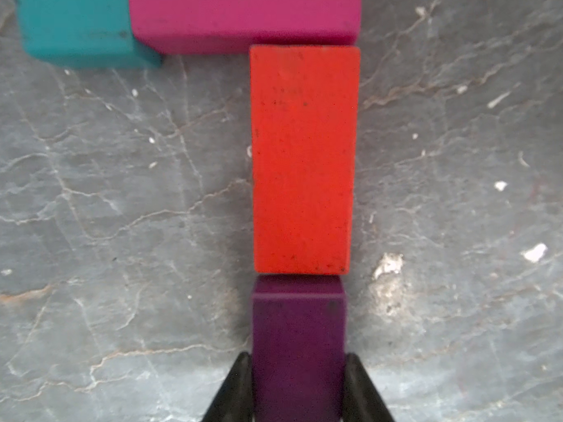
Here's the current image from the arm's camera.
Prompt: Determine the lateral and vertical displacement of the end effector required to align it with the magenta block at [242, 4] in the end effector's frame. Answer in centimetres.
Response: It's 1.7 cm to the left and 10.0 cm up.

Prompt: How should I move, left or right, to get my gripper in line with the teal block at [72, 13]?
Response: Looks like left.

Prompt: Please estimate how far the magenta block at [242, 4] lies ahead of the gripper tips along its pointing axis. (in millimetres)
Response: About 22 mm, forward only.

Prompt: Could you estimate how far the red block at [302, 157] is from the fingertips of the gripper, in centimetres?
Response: approx 6.6 cm

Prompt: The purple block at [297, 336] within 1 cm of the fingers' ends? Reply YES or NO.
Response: NO

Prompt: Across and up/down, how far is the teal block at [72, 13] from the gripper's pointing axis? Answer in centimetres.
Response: The in-plane displacement from the gripper axis to the teal block at [72, 13] amounts to 6.2 cm to the left and 9.8 cm up.

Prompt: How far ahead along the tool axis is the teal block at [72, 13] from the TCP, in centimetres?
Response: Estimated 2.3 cm.

